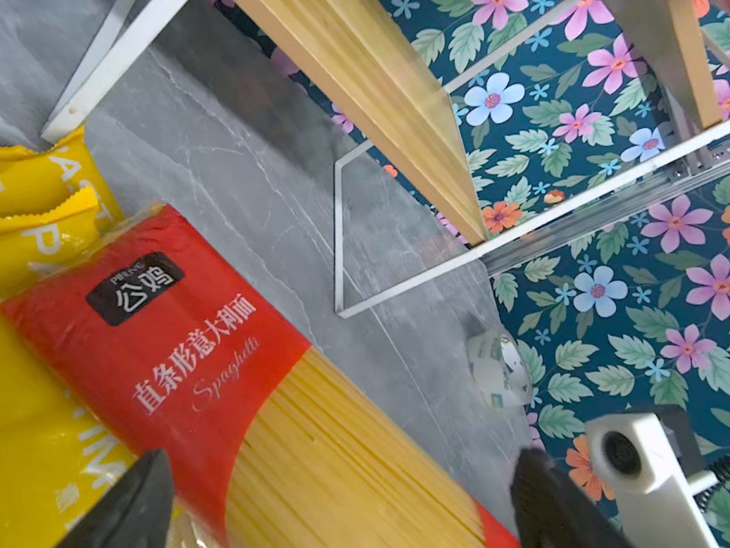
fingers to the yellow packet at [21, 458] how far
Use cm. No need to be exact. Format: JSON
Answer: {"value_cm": 17}
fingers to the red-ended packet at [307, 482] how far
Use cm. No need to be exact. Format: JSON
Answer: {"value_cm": 11}
